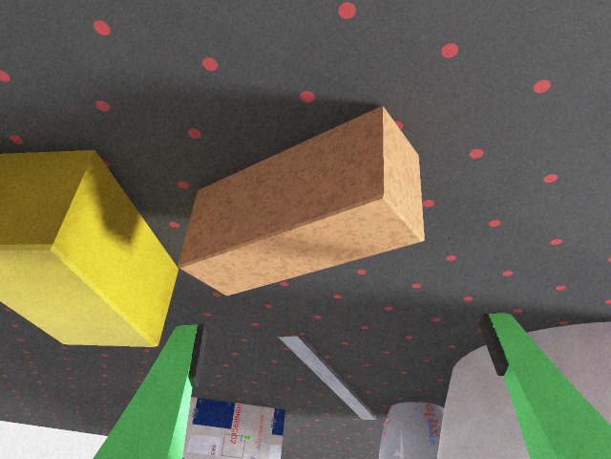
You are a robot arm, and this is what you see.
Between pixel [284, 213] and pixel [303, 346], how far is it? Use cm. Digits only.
19.4
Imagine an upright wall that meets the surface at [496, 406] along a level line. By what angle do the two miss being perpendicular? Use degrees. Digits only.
78
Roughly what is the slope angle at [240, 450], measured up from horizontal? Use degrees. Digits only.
90
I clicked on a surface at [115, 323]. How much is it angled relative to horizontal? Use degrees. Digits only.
0
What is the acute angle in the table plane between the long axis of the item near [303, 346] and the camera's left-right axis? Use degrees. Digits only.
70
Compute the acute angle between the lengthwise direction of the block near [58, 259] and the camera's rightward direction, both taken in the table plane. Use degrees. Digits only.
82
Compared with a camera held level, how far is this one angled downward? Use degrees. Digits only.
34
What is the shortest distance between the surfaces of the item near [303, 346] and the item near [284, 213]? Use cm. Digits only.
12.5
